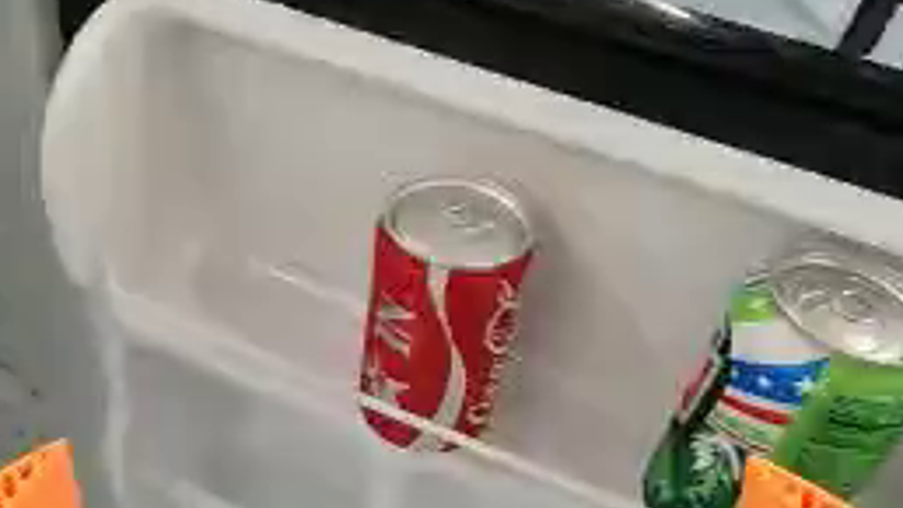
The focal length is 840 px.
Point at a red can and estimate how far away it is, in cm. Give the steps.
Position in the image: (449, 313)
Endpoints: (437, 425), (458, 180)
Span in pixels = √((458 - 437)² + (425 - 180)²) = 246 px
Actual span ≈ 9.3 cm
Depth = focal length × actual span / span in pixels = 840 × 9.3 / 246 = 31.8 cm
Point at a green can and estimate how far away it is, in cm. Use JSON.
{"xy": [838, 415], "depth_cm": 24.7}
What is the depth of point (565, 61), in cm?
28.2
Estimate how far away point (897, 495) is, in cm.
31.2
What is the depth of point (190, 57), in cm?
34.5
